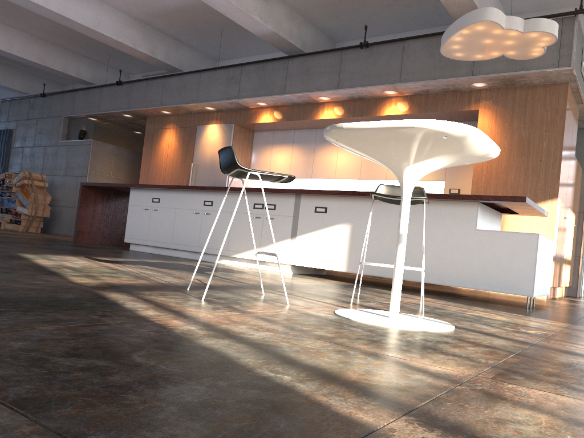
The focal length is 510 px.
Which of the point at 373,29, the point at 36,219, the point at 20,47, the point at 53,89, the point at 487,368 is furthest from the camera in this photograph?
the point at 53,89

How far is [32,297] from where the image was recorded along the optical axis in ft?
6.78

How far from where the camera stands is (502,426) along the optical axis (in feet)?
3.46

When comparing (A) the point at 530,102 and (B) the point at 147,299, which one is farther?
(A) the point at 530,102

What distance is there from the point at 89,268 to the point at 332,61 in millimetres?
5272

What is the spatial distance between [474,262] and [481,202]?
0.55 m

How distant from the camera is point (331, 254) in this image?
216 inches

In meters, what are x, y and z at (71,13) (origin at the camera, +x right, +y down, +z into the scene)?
(-3.79, -3.37, 7.88)

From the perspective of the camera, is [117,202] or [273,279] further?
[117,202]

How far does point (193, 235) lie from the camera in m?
6.68

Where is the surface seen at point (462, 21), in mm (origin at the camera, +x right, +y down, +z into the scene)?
(1478, -2071, 5026)

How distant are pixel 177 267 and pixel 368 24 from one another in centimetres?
537

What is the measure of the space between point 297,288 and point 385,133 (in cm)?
188

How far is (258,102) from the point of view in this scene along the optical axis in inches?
344

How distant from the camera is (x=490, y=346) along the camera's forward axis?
6.89 ft

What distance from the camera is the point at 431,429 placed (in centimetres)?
99

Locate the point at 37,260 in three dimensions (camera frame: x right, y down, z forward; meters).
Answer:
(-2.11, 0.24, 3.86)

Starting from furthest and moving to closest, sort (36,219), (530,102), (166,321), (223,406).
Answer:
(36,219) > (530,102) > (166,321) > (223,406)

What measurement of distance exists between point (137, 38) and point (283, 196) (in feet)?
16.6

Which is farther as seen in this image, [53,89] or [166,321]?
[53,89]

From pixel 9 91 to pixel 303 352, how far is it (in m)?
15.9

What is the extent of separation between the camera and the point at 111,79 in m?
11.7

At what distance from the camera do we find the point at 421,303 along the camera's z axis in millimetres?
3537
